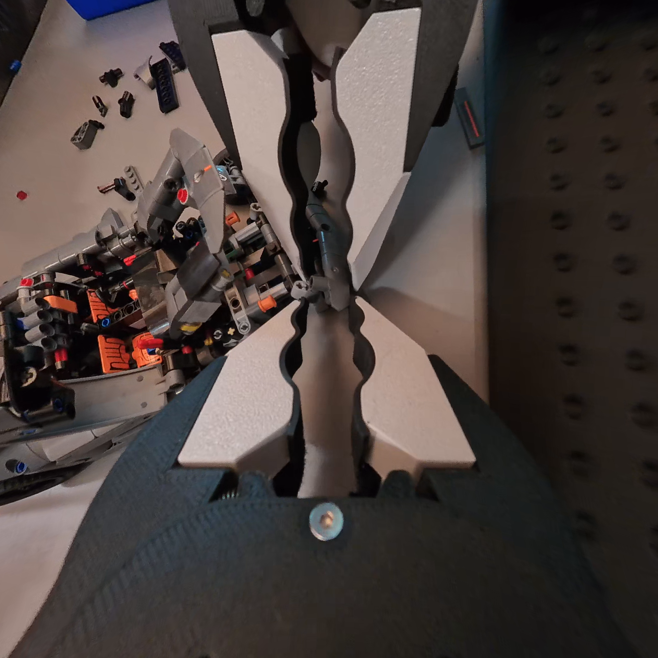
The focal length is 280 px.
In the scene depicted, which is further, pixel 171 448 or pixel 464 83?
pixel 464 83

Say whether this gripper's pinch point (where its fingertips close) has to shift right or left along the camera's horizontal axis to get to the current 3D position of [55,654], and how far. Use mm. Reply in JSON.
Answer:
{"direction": "left", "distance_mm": 36}

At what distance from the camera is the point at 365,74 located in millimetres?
88

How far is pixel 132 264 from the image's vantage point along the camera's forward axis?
0.156 metres

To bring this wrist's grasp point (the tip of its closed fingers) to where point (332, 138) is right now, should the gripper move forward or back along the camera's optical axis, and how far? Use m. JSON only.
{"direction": "forward", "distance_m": 0.051}

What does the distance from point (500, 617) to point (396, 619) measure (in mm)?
15

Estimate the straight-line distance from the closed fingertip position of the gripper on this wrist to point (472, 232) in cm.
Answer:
9.6

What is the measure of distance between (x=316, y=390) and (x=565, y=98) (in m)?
0.209

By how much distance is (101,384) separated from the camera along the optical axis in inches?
5.10

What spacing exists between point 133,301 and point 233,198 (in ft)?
0.314

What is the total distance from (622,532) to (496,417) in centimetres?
8.7

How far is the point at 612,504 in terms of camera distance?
0.341ft

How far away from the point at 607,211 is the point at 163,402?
23.1cm

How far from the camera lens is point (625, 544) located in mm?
100

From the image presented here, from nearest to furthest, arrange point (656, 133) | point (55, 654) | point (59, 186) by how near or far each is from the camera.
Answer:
1. point (55, 654)
2. point (656, 133)
3. point (59, 186)

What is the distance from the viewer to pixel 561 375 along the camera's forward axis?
0.119m

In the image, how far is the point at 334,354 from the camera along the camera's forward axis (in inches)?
6.45

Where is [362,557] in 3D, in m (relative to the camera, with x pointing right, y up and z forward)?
(0.005, -0.037, 0.045)

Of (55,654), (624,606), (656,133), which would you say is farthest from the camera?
(656,133)

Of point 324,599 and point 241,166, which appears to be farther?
point 241,166

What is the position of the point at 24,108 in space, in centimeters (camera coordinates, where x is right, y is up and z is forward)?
(-33.6, 24.3, 30.4)

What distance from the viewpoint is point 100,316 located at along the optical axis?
0.165m

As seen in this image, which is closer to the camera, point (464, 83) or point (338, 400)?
point (338, 400)

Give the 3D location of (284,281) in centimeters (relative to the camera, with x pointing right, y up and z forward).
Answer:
(-2.5, 2.7, 15.7)

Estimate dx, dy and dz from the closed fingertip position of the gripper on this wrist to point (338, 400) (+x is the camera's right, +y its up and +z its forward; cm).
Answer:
(0.5, -5.6, 0.5)

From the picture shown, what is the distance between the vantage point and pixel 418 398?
78mm

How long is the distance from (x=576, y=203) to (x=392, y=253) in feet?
0.295
